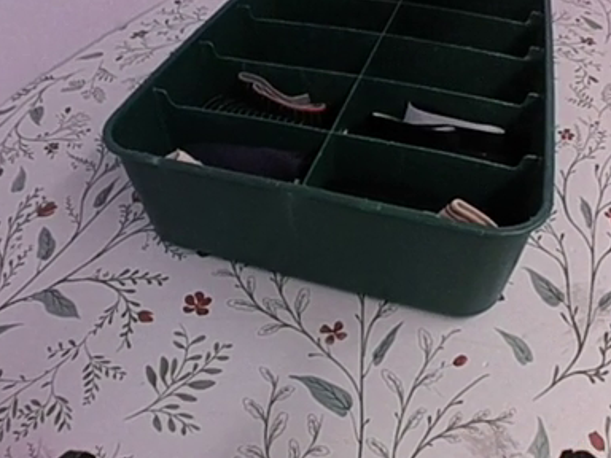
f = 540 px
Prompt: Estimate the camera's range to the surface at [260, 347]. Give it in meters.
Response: Close to 0.284 meters.

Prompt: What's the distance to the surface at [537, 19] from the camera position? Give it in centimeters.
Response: Roughly 36.4 centimeters from the viewpoint.

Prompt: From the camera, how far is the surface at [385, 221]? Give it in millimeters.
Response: Somewhere near 239 millimeters.

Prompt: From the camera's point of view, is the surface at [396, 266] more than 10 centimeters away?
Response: Yes

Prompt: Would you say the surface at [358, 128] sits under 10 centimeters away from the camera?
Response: No

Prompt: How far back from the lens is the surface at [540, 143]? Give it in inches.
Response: The surface at [540, 143] sits about 10.6 inches away.

